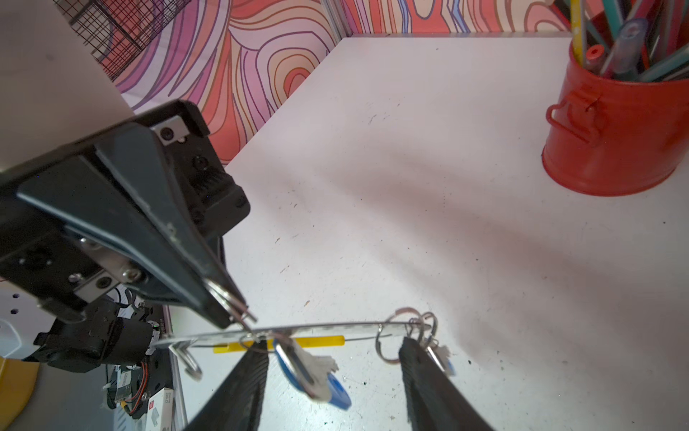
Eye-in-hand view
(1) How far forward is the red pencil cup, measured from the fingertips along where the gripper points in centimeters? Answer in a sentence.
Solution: It's 12.0 cm.
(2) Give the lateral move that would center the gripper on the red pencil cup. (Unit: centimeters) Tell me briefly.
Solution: Roughly 19.9 cm right for the red pencil cup.
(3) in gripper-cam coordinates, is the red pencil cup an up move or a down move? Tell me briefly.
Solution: Up, in its own frame.
